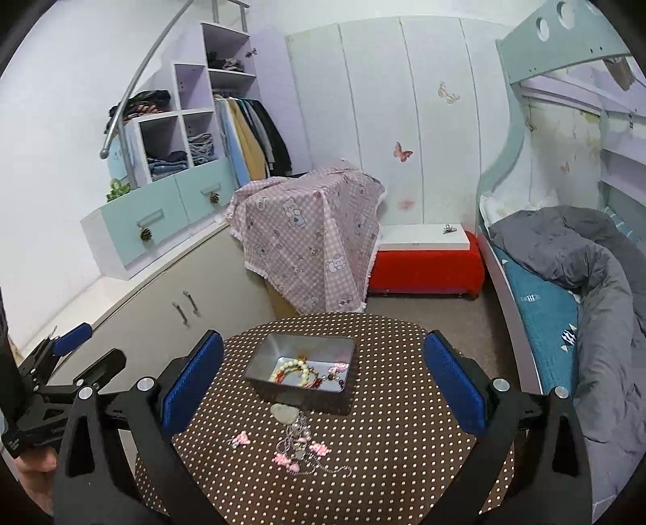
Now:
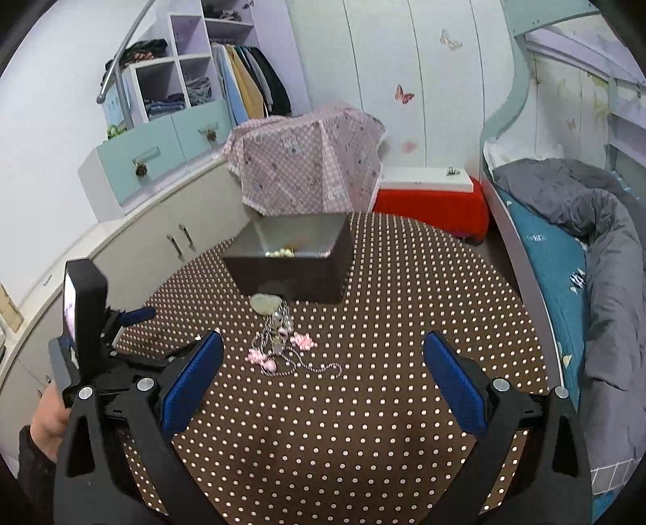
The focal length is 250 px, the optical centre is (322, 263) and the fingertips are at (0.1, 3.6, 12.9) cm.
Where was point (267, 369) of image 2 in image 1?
[292, 470]
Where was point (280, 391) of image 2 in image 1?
[303, 485]
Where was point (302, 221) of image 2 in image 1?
[315, 338]
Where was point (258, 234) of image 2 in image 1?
[271, 342]
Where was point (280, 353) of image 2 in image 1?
[301, 458]
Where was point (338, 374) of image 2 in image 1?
[348, 474]
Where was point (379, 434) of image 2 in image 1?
[379, 514]
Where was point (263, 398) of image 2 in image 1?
[290, 491]
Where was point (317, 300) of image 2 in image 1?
[330, 412]
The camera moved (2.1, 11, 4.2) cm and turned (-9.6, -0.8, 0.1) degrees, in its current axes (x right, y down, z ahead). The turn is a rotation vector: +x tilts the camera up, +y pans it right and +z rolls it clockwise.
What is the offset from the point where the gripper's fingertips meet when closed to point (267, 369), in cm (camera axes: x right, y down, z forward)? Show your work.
Match in image 1: (292, 470)
Lens distortion: too large to triangulate
Depth ≈ 22.3 cm
Right of the camera ≈ -5.3 cm
Down from the camera ≈ 10.3 cm
Offset = (right, down, depth) - fingertips = (-5.3, 10.3, 22.3) - (0.1, 3.6, 12.9) = (-5.4, 6.7, 9.4) cm
Between the fingers? no
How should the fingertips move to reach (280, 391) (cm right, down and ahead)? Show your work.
Match in image 1: (303, 485)
Lens distortion: noticeable, but triangulation still works here
Corrected for the turn = (303, 485) rotated by (9.6, 0.8, -0.1) degrees = (309, 419)
Disparity in x = 309 - 280 = 29 px
Pixels from centre = 309 - 322 = -13 px
Depth = (focal length · move right - pixels from centre · move ahead) / disparity = (250 · 2.1 - (-13) · 4.2) / 29 = (525 - (-54.6)) / 29 = 579.6 / 29 = 20.0 cm
Right of the camera ≈ -3.8 cm
Down from the camera ≈ 11.4 cm
Offset = (right, down, depth) - fingertips = (-3.8, 11.4, 20.0) - (0.1, 3.6, 12.9) = (-3.9, 7.8, 7.1) cm
Between the fingers? no
